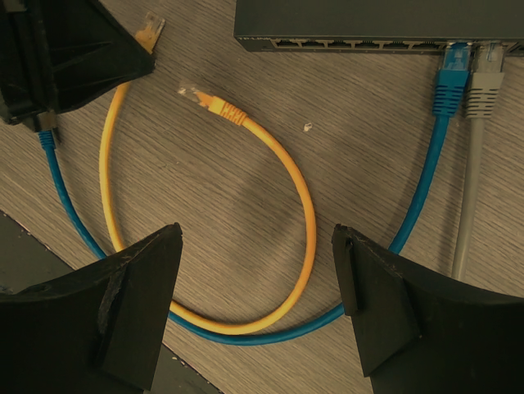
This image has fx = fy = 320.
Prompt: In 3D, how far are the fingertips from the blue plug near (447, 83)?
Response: 120mm

